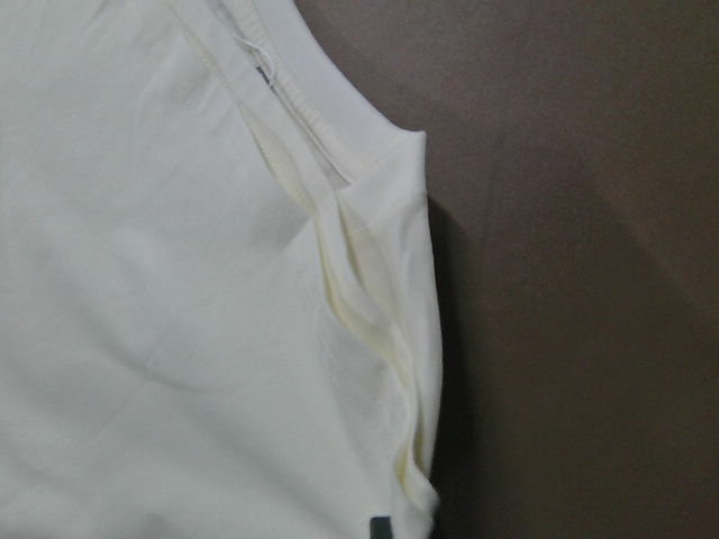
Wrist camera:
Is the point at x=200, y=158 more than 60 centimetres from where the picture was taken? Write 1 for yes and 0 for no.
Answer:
0
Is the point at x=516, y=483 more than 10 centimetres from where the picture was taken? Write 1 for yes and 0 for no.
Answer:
1
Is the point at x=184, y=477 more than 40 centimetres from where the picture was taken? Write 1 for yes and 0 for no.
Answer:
0
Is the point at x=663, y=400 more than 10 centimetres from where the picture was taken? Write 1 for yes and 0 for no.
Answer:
1
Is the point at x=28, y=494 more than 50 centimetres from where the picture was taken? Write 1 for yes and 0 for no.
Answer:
0
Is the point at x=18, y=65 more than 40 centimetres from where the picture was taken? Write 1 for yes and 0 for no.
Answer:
0
